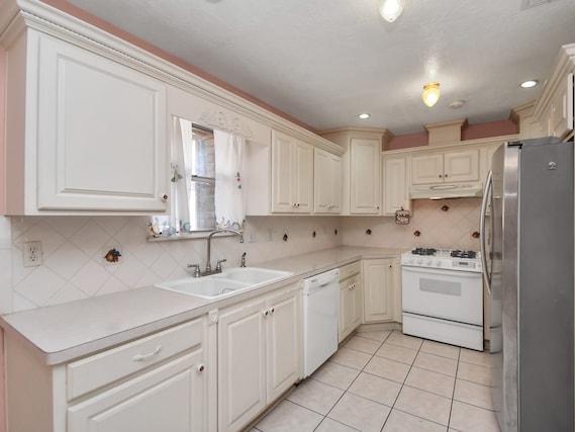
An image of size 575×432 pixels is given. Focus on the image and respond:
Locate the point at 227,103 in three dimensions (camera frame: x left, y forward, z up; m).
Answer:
(0.41, 2.02, 0.78)

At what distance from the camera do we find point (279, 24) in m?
1.70

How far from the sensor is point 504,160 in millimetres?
1630

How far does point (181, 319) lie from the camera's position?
4.42ft

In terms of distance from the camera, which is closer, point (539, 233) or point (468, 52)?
point (539, 233)

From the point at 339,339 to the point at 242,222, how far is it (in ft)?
4.98

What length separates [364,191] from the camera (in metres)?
3.71

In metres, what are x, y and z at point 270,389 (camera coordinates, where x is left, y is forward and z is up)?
(0.11, 1.92, -1.15)

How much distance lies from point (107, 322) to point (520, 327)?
208 cm

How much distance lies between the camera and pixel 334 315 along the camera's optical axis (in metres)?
2.67

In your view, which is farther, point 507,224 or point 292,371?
point 292,371

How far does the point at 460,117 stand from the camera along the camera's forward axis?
3.28 m

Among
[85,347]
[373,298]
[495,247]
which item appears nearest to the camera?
[85,347]

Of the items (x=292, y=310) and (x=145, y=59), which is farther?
(x=292, y=310)

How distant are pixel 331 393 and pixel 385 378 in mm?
512

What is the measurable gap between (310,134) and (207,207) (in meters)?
1.35

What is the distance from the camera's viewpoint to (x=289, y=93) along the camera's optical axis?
8.71ft

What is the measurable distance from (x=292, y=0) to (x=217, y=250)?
5.67 ft

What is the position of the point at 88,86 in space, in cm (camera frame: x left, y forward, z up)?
(88, 129, 57)

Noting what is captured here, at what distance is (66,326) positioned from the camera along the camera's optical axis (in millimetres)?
1181

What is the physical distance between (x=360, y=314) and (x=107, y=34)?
3.25m

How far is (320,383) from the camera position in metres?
2.34

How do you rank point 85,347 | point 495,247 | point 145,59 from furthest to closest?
1. point 495,247
2. point 145,59
3. point 85,347
